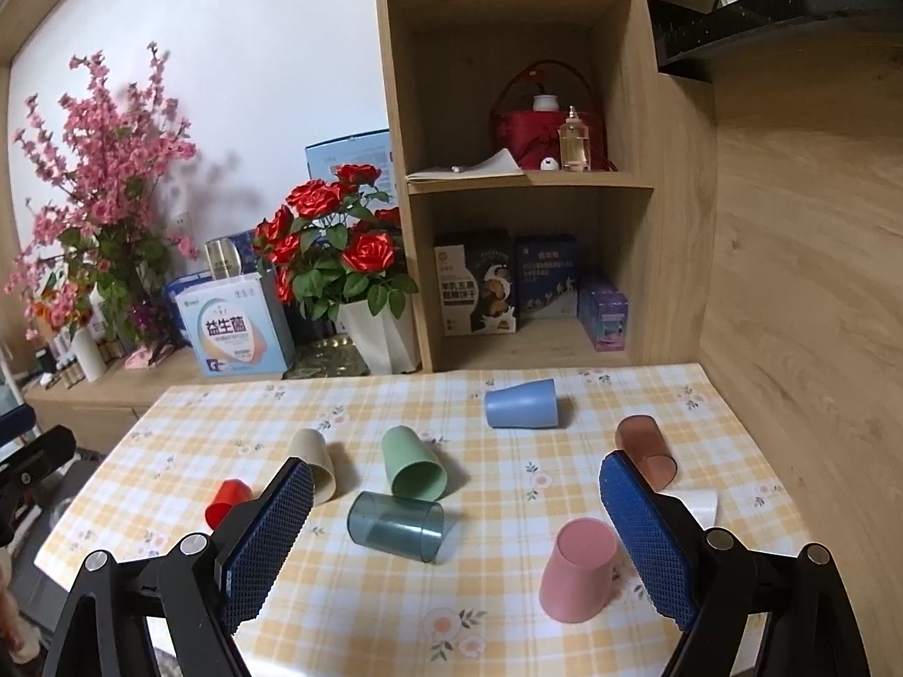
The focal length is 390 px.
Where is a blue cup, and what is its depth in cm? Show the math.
Pixel: (528, 406)
Endpoints: (485, 411), (557, 402)
Apparent size = sqrt((557 - 485)^2 + (411 - 402)^2) = 73 px
True size ≈ 10.5 cm
Depth = focal length * true size / apparent size = 390 * 10.5 / 73 = 56.1 cm
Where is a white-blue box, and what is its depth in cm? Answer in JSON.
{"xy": [239, 334], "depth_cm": 82.8}
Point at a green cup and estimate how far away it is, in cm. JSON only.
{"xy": [422, 480], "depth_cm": 49.9}
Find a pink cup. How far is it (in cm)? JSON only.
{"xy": [577, 580], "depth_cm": 27.4}
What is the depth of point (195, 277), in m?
1.00
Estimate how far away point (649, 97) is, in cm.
47.5
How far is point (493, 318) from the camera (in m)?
0.91
